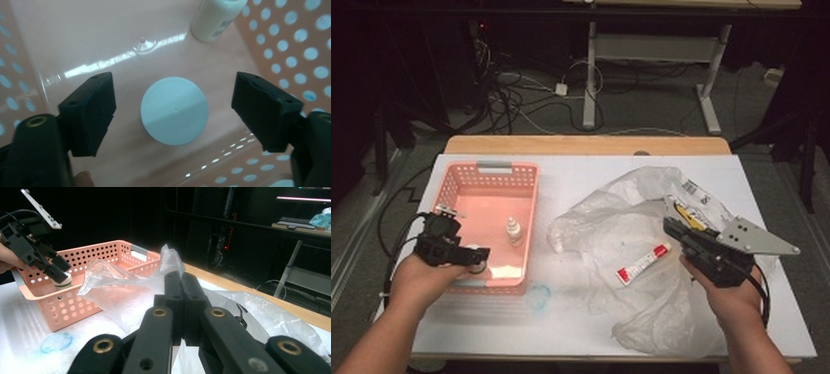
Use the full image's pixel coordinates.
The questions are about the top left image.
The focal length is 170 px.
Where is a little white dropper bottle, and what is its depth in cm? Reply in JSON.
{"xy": [217, 20], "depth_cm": 13.4}
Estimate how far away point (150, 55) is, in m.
0.16
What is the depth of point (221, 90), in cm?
16.4
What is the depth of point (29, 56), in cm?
14.5
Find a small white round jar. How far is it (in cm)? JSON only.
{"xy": [174, 109], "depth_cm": 9.9}
